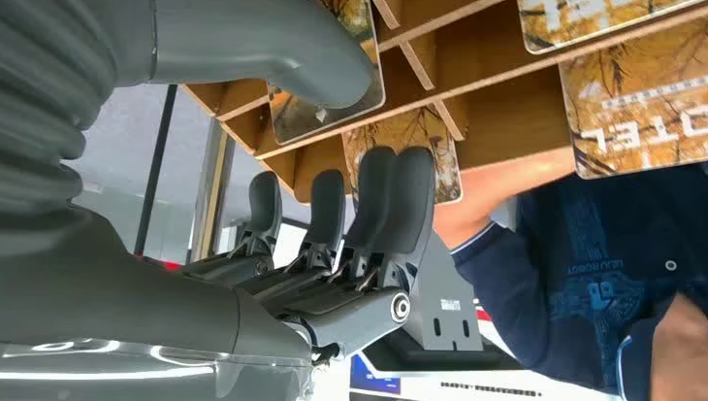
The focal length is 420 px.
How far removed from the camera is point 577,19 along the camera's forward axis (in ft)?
0.307

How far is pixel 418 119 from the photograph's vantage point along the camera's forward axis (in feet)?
0.498

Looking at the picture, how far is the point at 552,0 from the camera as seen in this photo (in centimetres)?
9.6

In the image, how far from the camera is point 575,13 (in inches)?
3.69

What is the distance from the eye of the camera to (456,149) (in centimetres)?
14.9

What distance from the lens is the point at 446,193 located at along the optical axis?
0.147 meters

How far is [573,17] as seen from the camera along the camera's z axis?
0.308 ft
